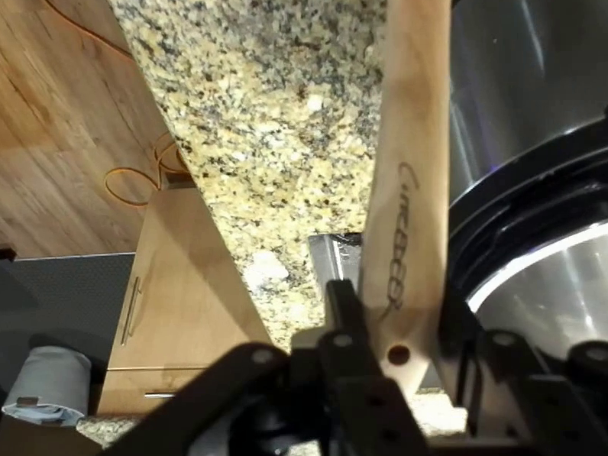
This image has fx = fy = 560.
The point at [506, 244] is 198mm above the countertop.
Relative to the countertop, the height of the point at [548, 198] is 190mm.
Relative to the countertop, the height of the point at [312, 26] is 0mm.
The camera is 352mm above the countertop.
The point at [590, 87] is 148mm above the countertop.
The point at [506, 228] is 194mm above the countertop.
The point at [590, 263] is 136mm above the countertop.
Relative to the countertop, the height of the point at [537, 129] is 160mm.
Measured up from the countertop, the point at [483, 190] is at 178mm.
